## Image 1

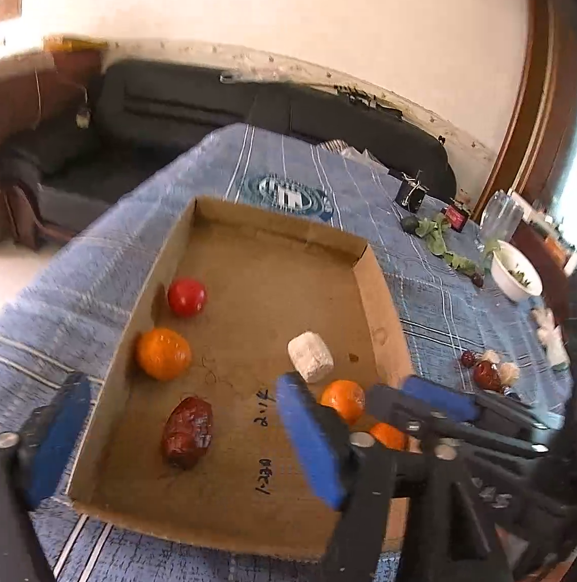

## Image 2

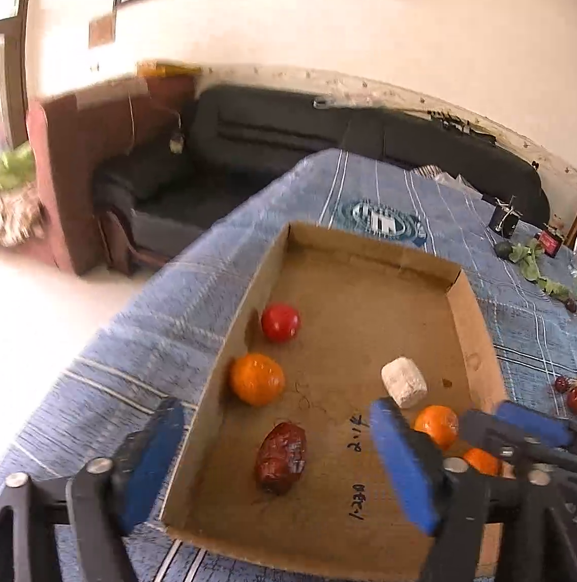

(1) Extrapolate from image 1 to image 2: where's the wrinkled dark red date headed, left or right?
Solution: right
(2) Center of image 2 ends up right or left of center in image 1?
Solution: left
